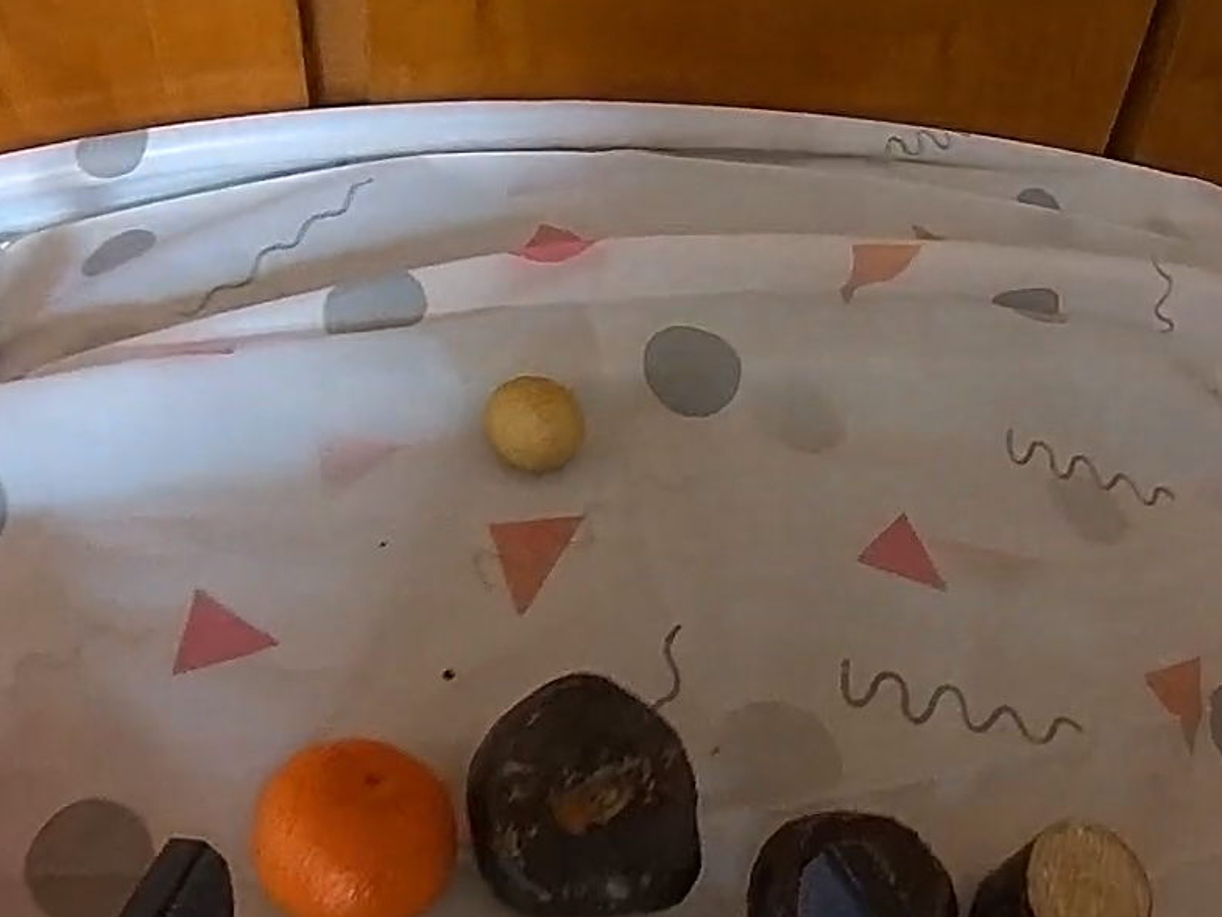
Query: Starting above the dark round fruit @ (577, 786), does the gripper need to move left in the image to reach the orange @ (351, 828)?
Result: Yes
Query: After the wrist spins the camera 360 degrees about its viewing axis, where does the orange @ (351, 828) appear, left or right?
Result: Left
Query: When painting this scene from back to front, would the orange @ (351, 828) be painted before the pale yellow round fruit @ (533, 420)?
Result: No
